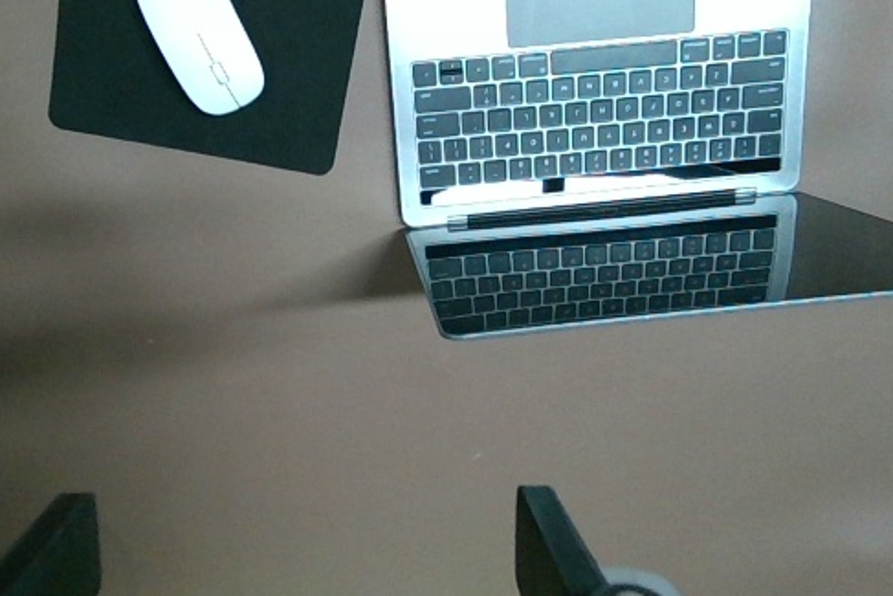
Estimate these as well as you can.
> What lateral correction lines the TCP up with the laptop at (596, 46) in cm?
right: 18.0
> Tool tip moves 80 centimetres along its heading. Still short of the laptop at (596, 46) afterwards?
No
> State the up/down offset of the laptop at (596, 46) from the gripper's pointing line in the gripper frame. In cm, please.
up: 16.7
